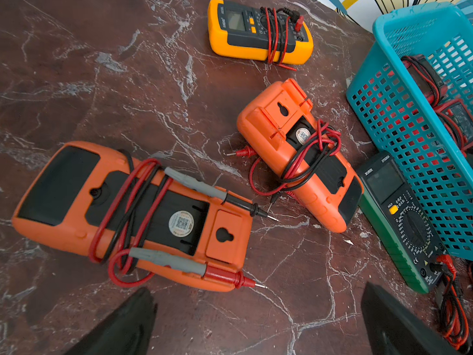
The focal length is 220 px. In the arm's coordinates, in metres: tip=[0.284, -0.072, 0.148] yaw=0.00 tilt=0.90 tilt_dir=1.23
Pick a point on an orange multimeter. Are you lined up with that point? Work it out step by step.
Orange multimeter: at (277, 124)
Spot straight below the gripper: (214, 278)
Gap right in the picture ≈ 0.052 m
Gap up in the picture ≈ 0.135 m
Picture right, in the arm's axes = (cos(yaw), sin(yaw)) = (cos(0.00), sin(0.00)) = (1.000, 0.000)
Picture up, in the arm's axes = (-sin(yaw), cos(yaw)) = (0.000, 1.000)
Move = gap right * picture right + gap up * picture up = 0.052 * (1.000, 0.000) + 0.135 * (0.000, 1.000) = (0.052, 0.135) m
New position = tip + move = (0.284, -0.072) + (0.052, 0.135) = (0.336, 0.063) m
Distance to move = sqrt(0.052^2 + 0.135^2) = 0.145 m
Lined up (within 0.02 m)? 0.145 >= 0.02, so no
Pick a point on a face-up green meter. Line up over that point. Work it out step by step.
Face-up green meter: at (390, 206)
Spot straight below the gripper: (214, 278)
Gap right in the picture ≈ 0.231 m
Gap up in the picture ≈ 0.074 m
Picture right, in the arm's axes = (cos(yaw), sin(yaw)) = (cos(0.00), sin(0.00)) = (1.000, 0.000)
Picture up, in the arm's axes = (-sin(yaw), cos(yaw)) = (0.000, 1.000)
Move = gap right * picture right + gap up * picture up = 0.231 * (1.000, 0.000) + 0.074 * (0.000, 1.000) = (0.231, 0.074) m
New position = tip + move = (0.284, -0.072) + (0.231, 0.074) = (0.515, 0.002) m
Distance to move = sqrt(0.231^2 + 0.074^2) = 0.243 m
Lined up already (within 0.02 m)? 0.243 >= 0.02, so no
